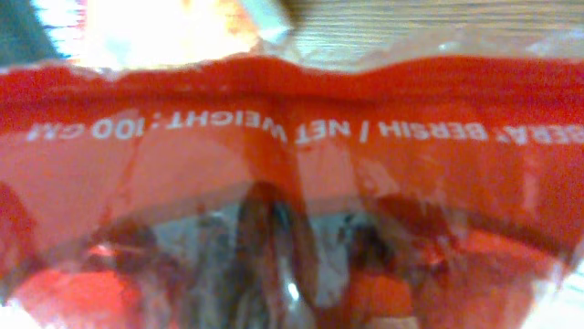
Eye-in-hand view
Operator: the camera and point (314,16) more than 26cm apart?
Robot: no
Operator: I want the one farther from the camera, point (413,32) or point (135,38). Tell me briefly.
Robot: Point (135,38) is the more distant one.
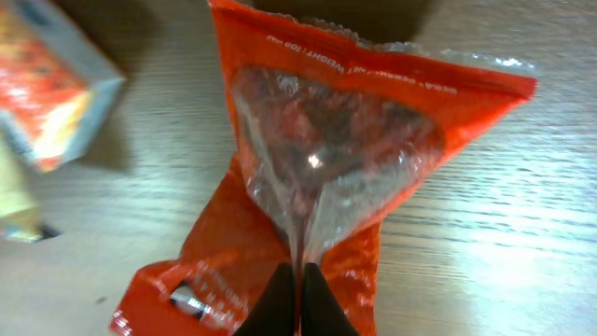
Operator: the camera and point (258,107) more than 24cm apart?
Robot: no
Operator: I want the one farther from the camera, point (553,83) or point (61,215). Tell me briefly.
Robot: Point (61,215) is the more distant one.
